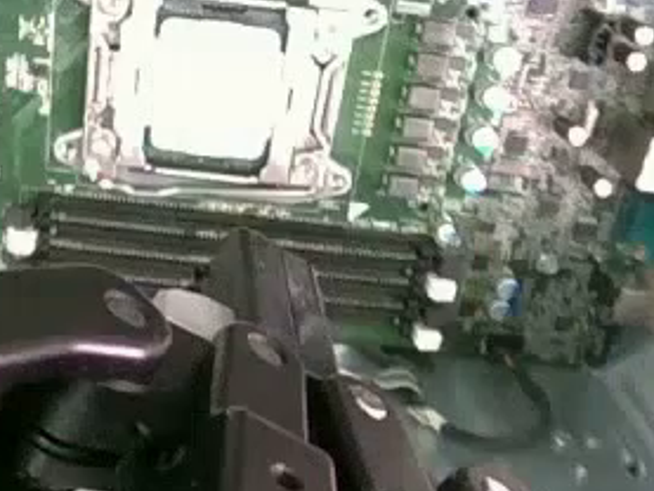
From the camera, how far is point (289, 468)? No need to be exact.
Around 9 centimeters
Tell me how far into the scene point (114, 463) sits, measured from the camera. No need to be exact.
Around 11 centimeters
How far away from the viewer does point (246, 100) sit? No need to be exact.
Around 19 centimeters
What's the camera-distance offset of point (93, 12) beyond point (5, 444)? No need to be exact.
Around 7 centimeters
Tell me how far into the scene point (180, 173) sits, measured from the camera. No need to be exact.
Around 19 centimeters
